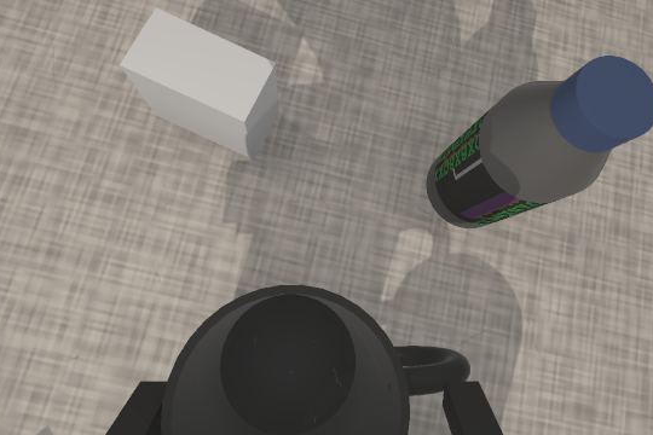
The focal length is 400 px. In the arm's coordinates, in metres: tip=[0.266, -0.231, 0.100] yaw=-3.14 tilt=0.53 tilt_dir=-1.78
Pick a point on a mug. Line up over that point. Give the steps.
Mug: at (299, 370)
Where the gripper would land: (302, 357)
Error right in the image ≈ -0.002 m
Error up in the image ≈ -0.006 m
Image right, in the arm's axes = (cos(yaw), sin(yaw)) = (cos(-3.14), sin(-3.14)) = (-1.000, -0.002)
Image up, in the arm's axes = (-sin(yaw), cos(yaw)) = (0.002, -1.000)
Move = error right · image right + error up · image up = -0.002 · (-1.000, -0.002) + (-0.006) · (0.002, -1.000) = (0.002, 0.006) m
Goal = tip + move = (0.266, -0.231) + (0.002, 0.006) = (0.268, -0.225) m
Length of the move = √(0.002² + 0.006²) = 0.006 m
Lined up already (within 0.02 m)? 0.006 < 0.02, so yes
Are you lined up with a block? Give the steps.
Block: at (203, 82)
Where the gripper would land: (302, 357)
Error right in the image ≈ -0.049 m
Error up in the image ≈ 0.129 m
Image right, in the arm's axes = (cos(yaw), sin(yaw)) = (cos(-3.14), sin(-3.14)) = (-1.000, -0.002)
Image up, in the arm's axes = (-sin(yaw), cos(yaw)) = (0.002, -1.000)
Move = error right · image right + error up · image up = -0.049 · (-1.000, -0.002) + 0.129 · (0.002, -1.000) = (0.049, -0.129) m
Goal = tip + move = (0.266, -0.231) + (0.049, -0.129) = (0.315, -0.360) m
Length of the move = √(0.049² + (-0.129)²) = 0.138 m
Lined up (within 0.02 m)? 0.138 ≥ 0.02, so no
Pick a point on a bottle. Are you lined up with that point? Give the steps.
Bottle: at (542, 143)
Where the gripper would land: (302, 357)
Error right in the image ≈ 0.085 m
Error up in the image ≈ 0.089 m
Image right, in the arm's axes = (cos(yaw), sin(yaw)) = (cos(-3.14), sin(-3.14)) = (-1.000, -0.002)
Image up, in the arm's axes = (-sin(yaw), cos(yaw)) = (0.002, -1.000)
Move = error right · image right + error up · image up = 0.085 · (-1.000, -0.002) + 0.089 · (0.002, -1.000) = (-0.085, -0.089) m
Goal = tip + move = (0.266, -0.231) + (-0.085, -0.089) = (0.181, -0.320) m
Length of the move = √((-0.085)² + (-0.089)²) = 0.123 m
Lined up (within 0.02 m)? 0.123 ≥ 0.02, so no
